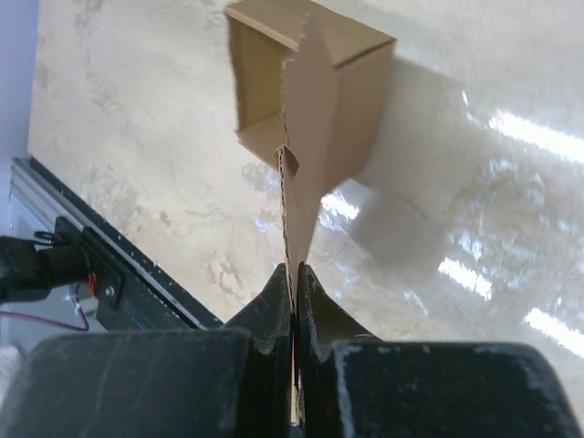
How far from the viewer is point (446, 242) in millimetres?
287

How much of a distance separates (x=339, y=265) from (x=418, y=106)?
15.5 cm

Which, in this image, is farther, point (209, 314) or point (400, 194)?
point (209, 314)

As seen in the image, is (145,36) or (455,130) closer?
(455,130)

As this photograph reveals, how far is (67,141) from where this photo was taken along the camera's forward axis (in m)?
0.584

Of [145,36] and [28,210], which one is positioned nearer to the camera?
[145,36]

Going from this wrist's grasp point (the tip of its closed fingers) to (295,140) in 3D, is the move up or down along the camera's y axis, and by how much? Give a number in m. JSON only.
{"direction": "up", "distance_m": 0.051}

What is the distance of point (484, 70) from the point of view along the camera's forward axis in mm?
257

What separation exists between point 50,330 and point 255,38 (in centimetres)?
70.9

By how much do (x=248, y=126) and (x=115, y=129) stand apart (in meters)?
0.291

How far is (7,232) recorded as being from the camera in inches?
29.17

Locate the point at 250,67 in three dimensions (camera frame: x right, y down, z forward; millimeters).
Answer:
(-39, -125, 285)

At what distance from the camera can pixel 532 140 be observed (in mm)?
247

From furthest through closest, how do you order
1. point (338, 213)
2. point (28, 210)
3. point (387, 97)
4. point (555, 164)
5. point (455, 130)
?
point (28, 210) > point (338, 213) > point (387, 97) > point (455, 130) > point (555, 164)

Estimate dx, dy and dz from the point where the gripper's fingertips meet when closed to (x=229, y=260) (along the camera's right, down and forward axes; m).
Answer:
(-0.080, 0.024, 0.271)

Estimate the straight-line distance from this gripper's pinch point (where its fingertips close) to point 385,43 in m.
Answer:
0.167

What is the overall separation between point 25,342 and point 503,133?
0.955 meters

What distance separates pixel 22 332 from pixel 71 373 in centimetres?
96.4

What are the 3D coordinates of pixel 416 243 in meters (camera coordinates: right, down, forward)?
(0.098, 0.016, 0.300)

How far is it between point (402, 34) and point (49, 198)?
641 mm

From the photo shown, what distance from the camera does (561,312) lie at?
0.825ft

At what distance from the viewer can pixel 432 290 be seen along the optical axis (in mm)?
298

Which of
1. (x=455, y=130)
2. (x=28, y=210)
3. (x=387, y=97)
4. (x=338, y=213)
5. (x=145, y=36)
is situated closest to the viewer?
(x=455, y=130)

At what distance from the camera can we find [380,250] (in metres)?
0.319

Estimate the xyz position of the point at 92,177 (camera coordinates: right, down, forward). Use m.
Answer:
(-0.322, -0.073, 0.556)

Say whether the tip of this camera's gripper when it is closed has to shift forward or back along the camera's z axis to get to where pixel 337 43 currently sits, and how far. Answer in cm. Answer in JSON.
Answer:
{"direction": "forward", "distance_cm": 7.1}

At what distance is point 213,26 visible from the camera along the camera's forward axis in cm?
38.6
